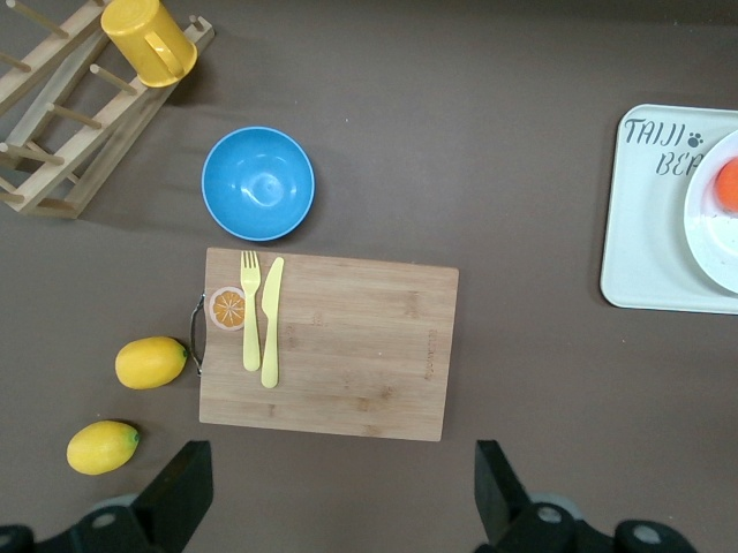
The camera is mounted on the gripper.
> Could you estimate how far the point at (217,211) is from the camera? In cm, please. No need to be exact.
Roughly 54 centimeters.
> Distance, the point at (351,330) to the point at (217,211)? In cm, please. No need to be exact.
That's roughly 22 centimeters.
> How far is the point at (341,24) away from the point at (597,206)? In cm, please. No need to be exact.
About 41 centimeters, straight-line.
> What is the distance between the camera and the point at (369,383)? In cm, please. No need to be exact.
It's 60 centimeters away.
> Can you tell how far the point at (462,251) is from the camera? In cm, please. No need to be exact.
It's about 60 centimeters away.
> what's the real distance the point at (80,194) to the point at (369,383)
In cm, please. No need to be exact.
My estimate is 45 centimeters.
